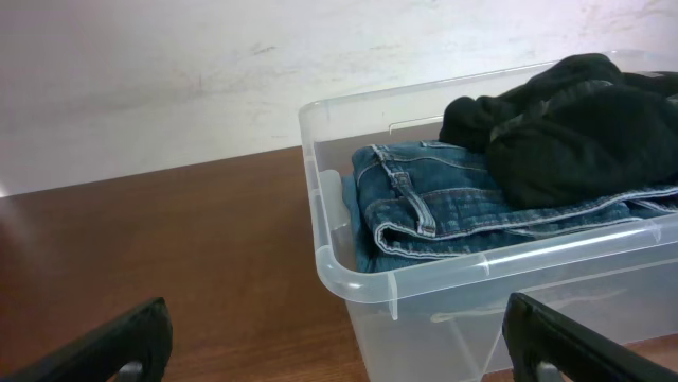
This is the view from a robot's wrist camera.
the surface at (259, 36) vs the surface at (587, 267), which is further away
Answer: The surface at (259, 36)
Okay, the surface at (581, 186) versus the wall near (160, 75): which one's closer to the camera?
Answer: The surface at (581, 186)
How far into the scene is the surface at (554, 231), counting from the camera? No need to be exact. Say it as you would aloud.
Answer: Twenty-two centimetres
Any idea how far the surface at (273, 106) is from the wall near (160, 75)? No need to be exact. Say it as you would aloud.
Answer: Eighteen centimetres
